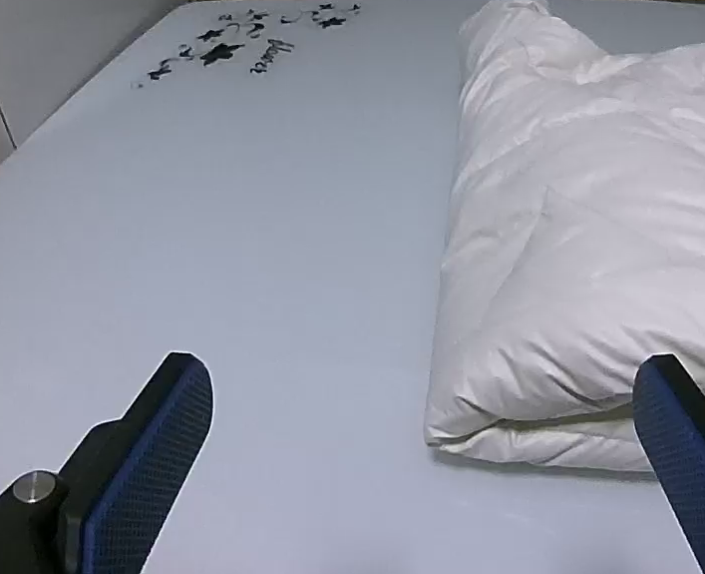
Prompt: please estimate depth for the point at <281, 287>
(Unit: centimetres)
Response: 43.7 cm

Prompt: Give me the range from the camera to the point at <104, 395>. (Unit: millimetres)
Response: 388 mm

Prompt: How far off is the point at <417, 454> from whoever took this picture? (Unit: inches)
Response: 13.0 in

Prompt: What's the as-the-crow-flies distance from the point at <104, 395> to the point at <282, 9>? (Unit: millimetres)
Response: 656 mm

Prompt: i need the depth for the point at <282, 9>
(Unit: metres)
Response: 0.833 m

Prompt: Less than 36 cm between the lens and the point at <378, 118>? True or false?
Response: false

